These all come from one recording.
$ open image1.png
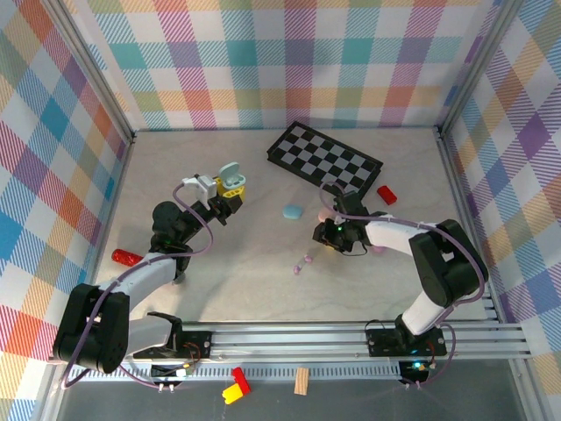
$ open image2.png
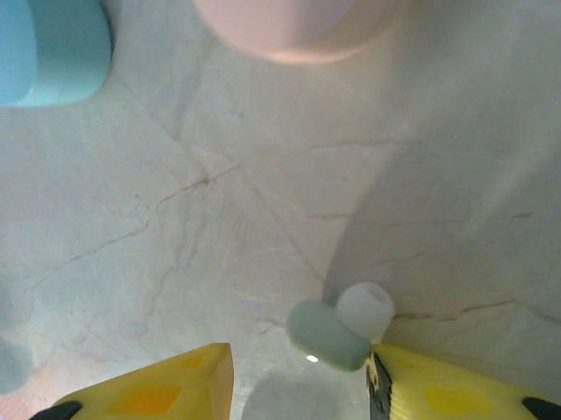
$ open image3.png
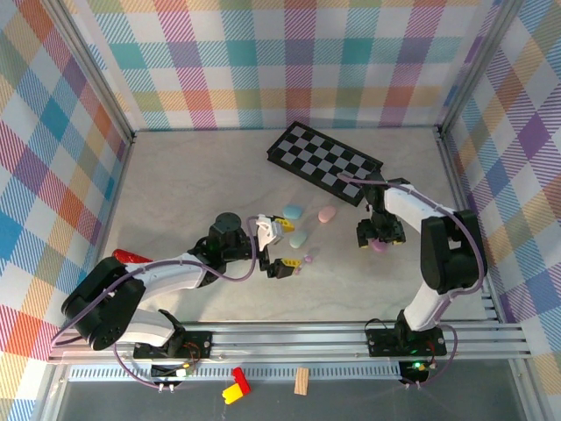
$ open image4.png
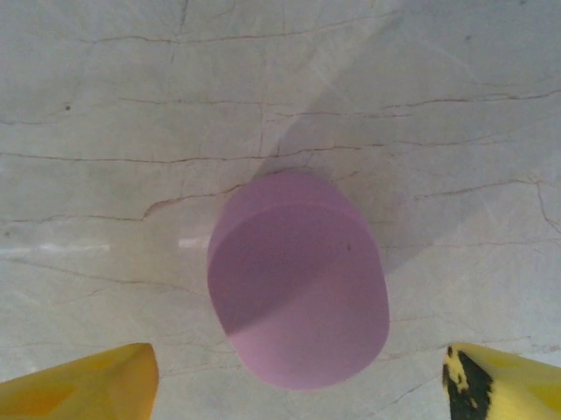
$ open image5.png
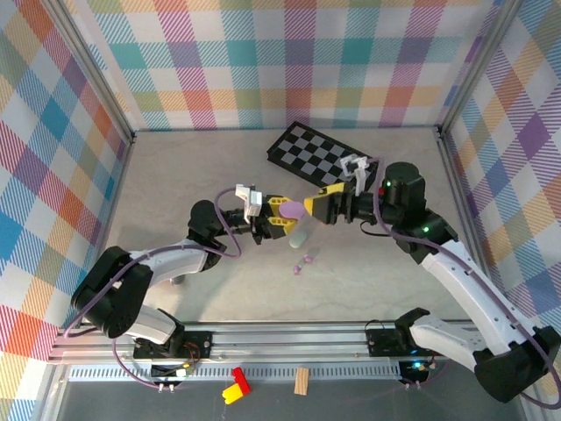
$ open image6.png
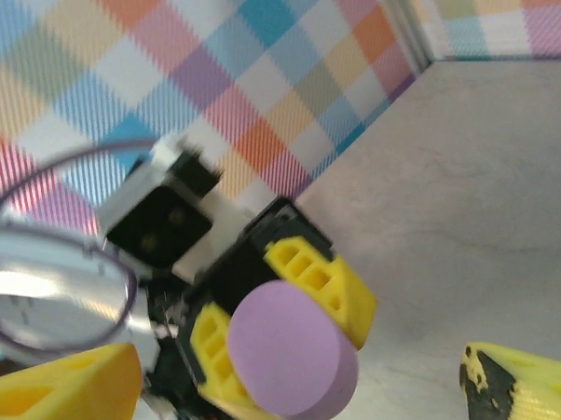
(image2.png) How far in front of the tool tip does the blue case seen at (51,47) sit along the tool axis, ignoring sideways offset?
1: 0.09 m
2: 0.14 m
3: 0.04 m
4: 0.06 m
3
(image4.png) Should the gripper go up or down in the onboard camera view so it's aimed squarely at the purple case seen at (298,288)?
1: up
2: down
1
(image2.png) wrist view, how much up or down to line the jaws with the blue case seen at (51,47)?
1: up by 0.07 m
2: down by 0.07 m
1
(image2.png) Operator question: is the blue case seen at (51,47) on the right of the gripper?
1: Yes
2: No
2
